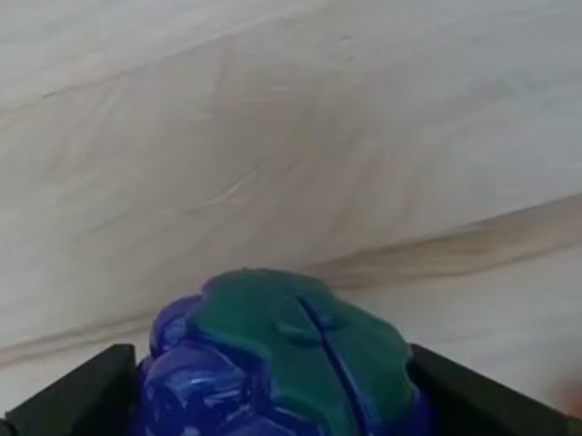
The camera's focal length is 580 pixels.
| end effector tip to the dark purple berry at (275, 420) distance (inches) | 1.3 |
